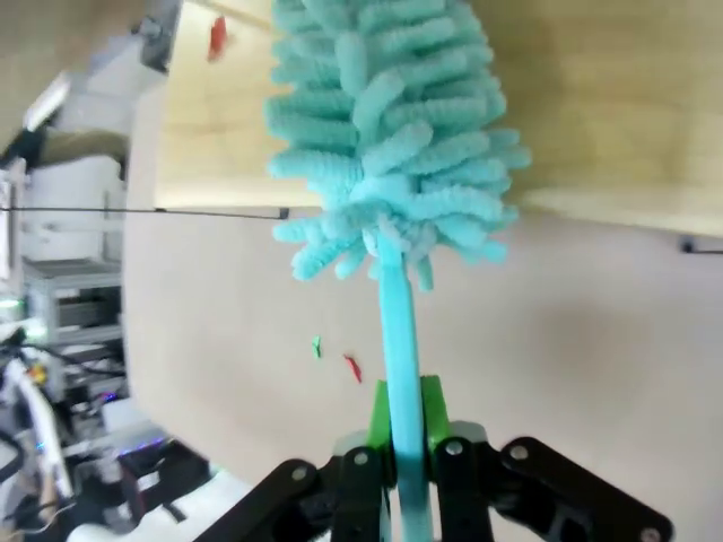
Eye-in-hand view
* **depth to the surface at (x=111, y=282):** 1.708 m
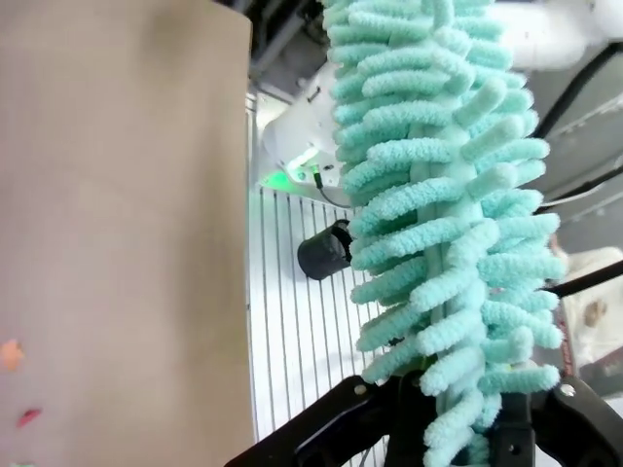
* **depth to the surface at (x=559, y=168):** 2.110 m
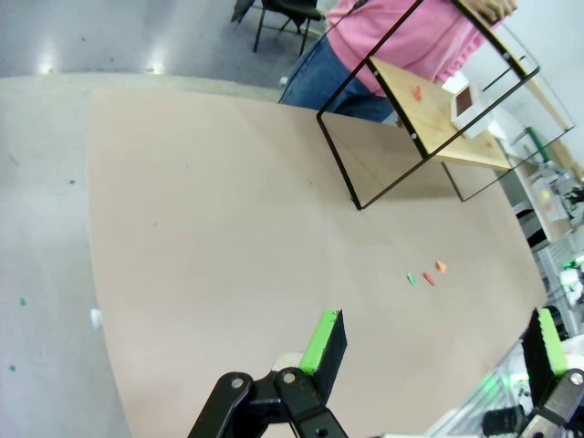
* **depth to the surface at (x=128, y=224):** 0.367 m
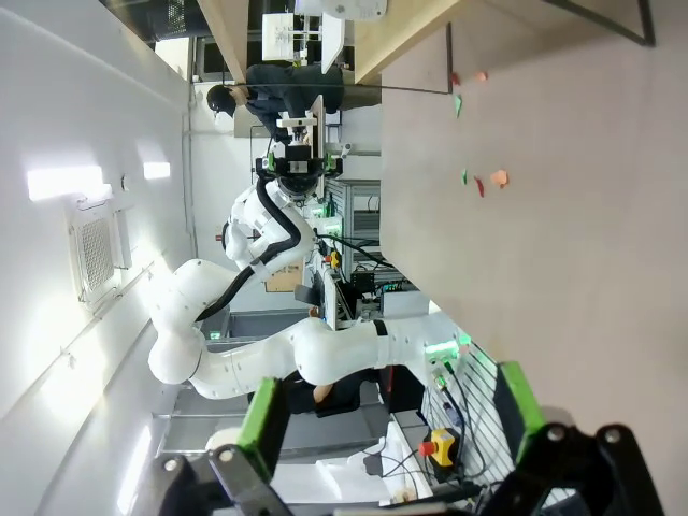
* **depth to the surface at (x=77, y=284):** 2.315 m
